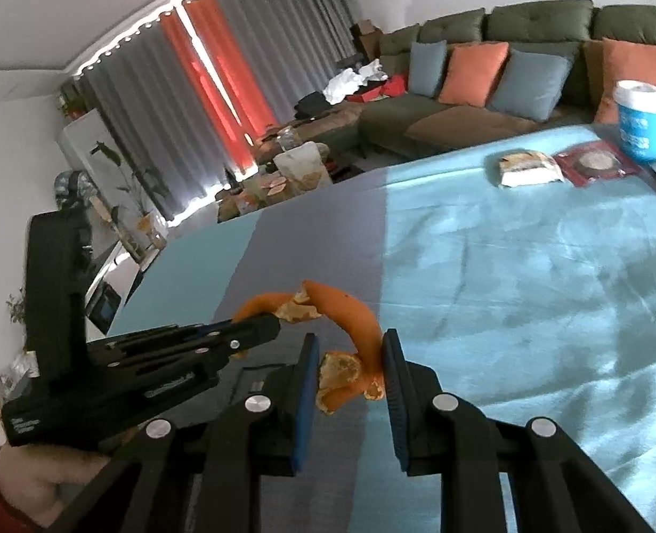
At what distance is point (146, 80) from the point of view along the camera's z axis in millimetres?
2797

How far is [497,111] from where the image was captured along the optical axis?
123.7cm

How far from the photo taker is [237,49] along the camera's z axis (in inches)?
114.76

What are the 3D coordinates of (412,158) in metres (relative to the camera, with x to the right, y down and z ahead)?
(0.465, -0.600, 1.708)

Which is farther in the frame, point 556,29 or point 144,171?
point 144,171

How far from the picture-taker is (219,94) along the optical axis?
122.99 inches

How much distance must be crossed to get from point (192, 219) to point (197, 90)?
1.46 meters

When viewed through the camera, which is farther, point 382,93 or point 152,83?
point 152,83

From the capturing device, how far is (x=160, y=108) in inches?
118.46

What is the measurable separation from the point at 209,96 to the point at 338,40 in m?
1.59

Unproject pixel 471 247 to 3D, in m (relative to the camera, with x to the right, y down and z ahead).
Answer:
(0.107, -0.014, 0.228)

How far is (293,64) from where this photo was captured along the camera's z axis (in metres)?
3.15

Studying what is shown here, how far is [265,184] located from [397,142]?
0.91 meters

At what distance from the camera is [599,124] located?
25.8cm

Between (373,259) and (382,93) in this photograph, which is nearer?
(373,259)

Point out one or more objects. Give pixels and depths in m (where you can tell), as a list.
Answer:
- cup (639, 120)
- tabletop (559, 320): 0.150 m

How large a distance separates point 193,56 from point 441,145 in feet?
9.97

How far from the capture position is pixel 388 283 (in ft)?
0.78
